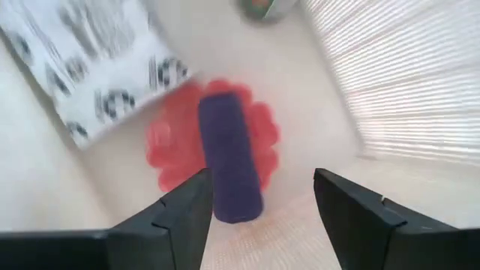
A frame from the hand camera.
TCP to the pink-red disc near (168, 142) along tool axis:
11 centimetres
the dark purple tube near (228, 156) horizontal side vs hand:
left
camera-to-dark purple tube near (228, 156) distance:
21 centimetres
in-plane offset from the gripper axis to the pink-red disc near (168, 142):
left 8 centimetres, down 3 centimetres
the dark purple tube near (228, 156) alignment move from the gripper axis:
left 2 centimetres, down 4 centimetres
